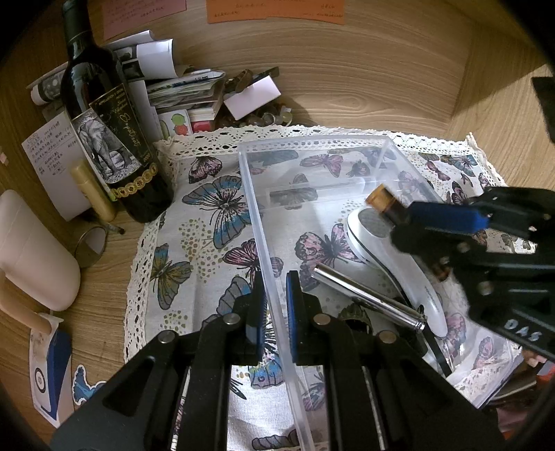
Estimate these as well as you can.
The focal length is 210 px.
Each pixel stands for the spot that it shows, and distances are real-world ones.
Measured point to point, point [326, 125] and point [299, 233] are 259 mm apart.
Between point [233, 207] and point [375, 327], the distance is 182 mm.
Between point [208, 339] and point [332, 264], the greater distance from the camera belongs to point [332, 264].
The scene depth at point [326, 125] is 364 mm.
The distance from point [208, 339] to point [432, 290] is 176 mm.
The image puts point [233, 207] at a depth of 227 mm.
